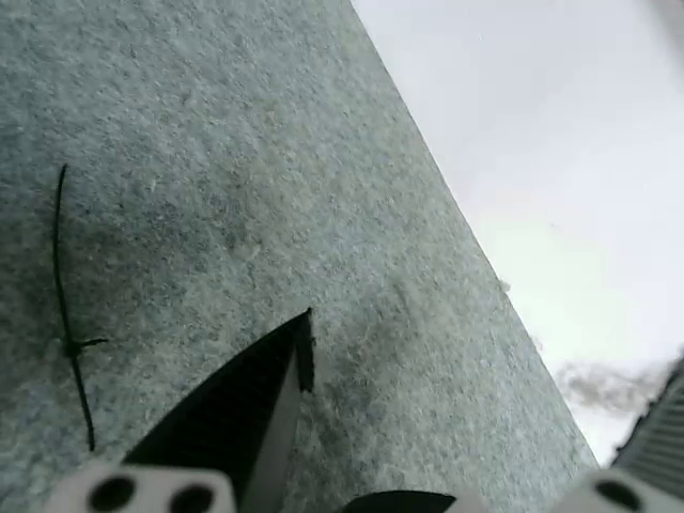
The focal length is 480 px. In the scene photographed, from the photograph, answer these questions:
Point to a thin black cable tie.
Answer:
[65,309]

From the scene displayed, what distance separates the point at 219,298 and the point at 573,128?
1.093ft

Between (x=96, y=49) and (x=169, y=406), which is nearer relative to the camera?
(x=169, y=406)

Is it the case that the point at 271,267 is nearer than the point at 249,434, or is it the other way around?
the point at 249,434

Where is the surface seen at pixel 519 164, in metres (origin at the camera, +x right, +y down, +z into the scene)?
(0.158, -0.082, 0.428)

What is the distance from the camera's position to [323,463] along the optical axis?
8.62 inches

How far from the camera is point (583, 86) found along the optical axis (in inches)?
15.39

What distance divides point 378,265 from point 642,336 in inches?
10.03

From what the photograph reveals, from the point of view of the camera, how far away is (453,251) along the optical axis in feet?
1.347

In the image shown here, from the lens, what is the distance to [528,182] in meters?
0.428

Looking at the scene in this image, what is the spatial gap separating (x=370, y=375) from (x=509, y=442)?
0.148m

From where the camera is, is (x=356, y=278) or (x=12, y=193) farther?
(x=356, y=278)

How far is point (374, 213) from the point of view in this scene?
0.343 meters

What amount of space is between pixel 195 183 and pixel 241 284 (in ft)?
0.177

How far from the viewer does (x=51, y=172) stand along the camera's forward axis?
7.19 inches

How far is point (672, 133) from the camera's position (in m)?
0.367

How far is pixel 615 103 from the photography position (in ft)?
1.254

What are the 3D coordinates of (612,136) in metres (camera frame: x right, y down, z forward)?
(0.217, -0.097, 0.388)
